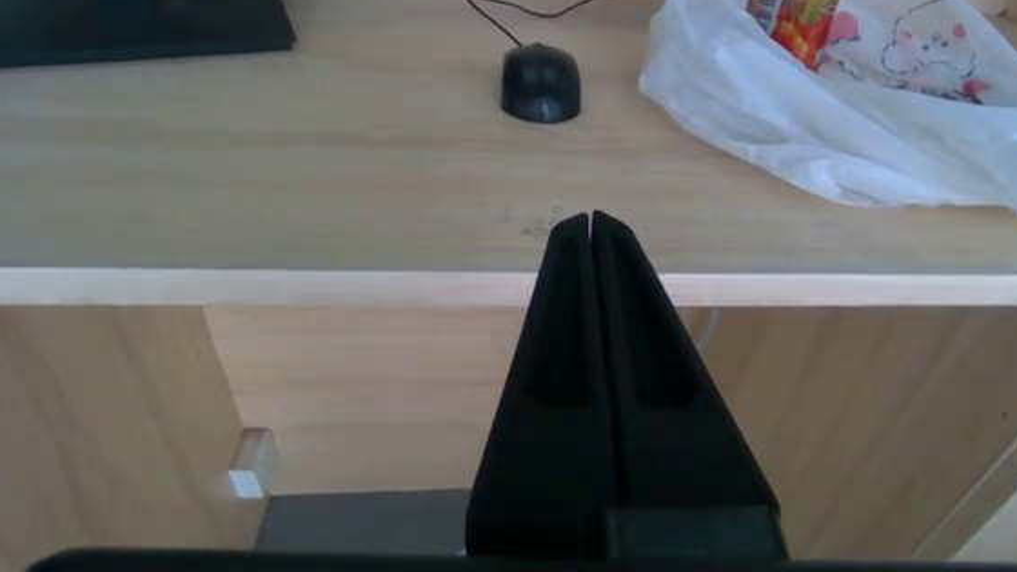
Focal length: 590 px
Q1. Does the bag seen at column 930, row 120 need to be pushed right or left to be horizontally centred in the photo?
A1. left

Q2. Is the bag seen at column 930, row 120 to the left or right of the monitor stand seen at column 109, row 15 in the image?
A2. right

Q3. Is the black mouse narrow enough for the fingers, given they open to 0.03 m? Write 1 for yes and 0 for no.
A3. 0

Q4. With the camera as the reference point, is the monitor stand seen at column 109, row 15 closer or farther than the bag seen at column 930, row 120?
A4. farther

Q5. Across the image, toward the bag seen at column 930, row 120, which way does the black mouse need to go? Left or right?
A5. right

